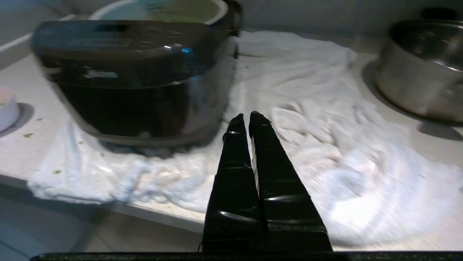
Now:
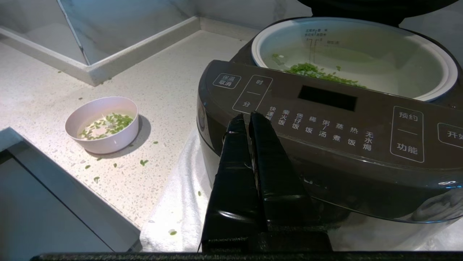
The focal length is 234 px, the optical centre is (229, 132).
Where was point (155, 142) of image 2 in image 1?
[39, 119]
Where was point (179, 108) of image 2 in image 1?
hidden
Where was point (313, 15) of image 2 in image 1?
out of view
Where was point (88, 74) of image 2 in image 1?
out of view
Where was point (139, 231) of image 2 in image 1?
[26, 180]
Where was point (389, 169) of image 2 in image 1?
[133, 52]
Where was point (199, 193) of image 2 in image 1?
[81, 143]
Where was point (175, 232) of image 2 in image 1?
[60, 171]
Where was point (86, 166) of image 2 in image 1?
out of view
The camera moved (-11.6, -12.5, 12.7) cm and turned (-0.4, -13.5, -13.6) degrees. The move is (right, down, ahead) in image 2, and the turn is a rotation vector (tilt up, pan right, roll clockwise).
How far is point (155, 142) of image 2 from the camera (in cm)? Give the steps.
Match in image 1: (39, 119)
Lens distortion: small
Corrected for the turn = (39, 119) rotated by (0.4, 13.5, 13.6) degrees = (123, 87)
Disparity in y = 87 - 142 = -55 px
Pixels from centre = 87 - 132 = -45 px
Depth = (focal length * move down - pixels from centre * move ahead) / disparity = (234 * (-12.5) - (-45) * 12.7) / (-55) = (-2925 - (-571.5)) / (-55) = -2353.5 / (-55) = 42.8 cm
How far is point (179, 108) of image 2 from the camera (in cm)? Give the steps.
Match in image 1: hidden, so can't triangulate
Depth by eye: about 48.7 cm
